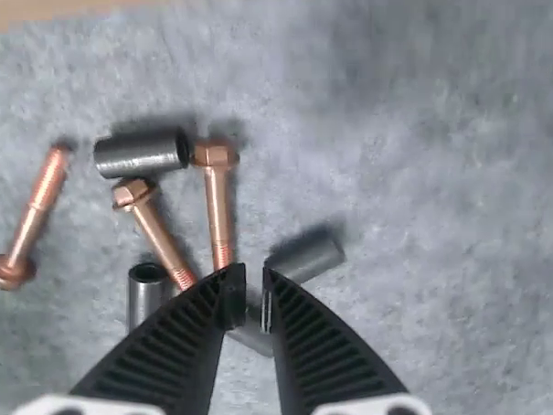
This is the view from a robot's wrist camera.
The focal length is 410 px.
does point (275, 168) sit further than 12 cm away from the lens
Yes.
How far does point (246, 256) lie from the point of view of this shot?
19.7 cm.
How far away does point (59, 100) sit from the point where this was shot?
16.8 cm.
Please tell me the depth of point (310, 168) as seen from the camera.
17.9 cm.
